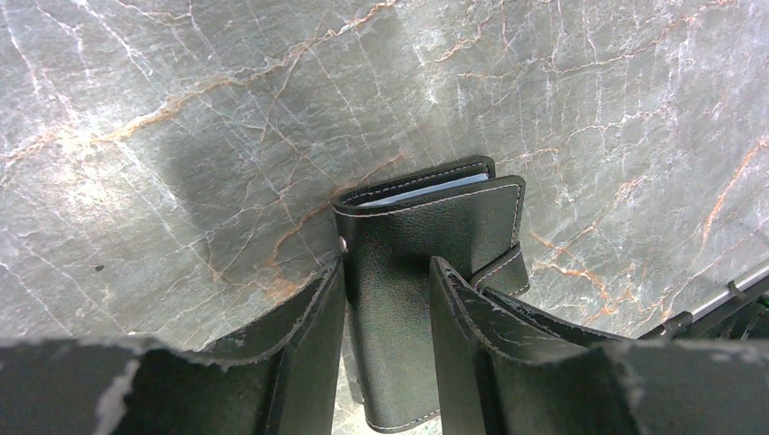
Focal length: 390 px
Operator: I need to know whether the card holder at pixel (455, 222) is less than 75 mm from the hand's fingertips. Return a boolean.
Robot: true
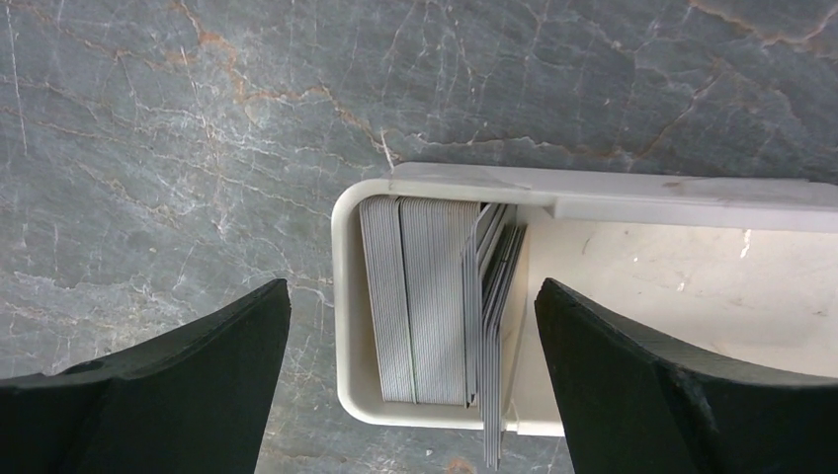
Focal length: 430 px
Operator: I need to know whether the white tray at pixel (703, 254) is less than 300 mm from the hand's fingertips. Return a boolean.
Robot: true
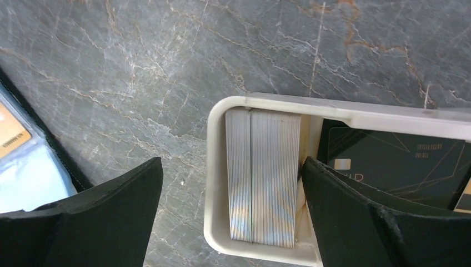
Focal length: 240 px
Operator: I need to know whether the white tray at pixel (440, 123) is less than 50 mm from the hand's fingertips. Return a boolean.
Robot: false
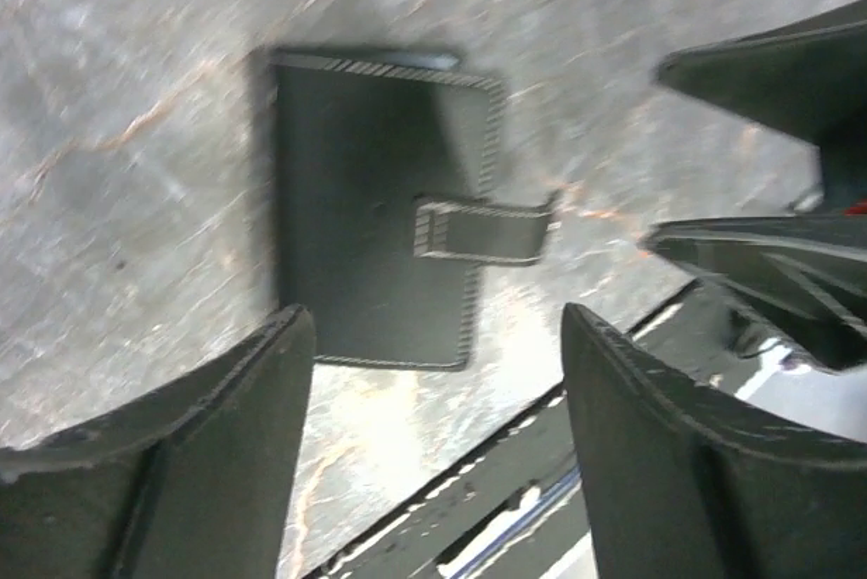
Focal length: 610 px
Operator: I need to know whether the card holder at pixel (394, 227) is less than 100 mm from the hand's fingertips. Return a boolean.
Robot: true
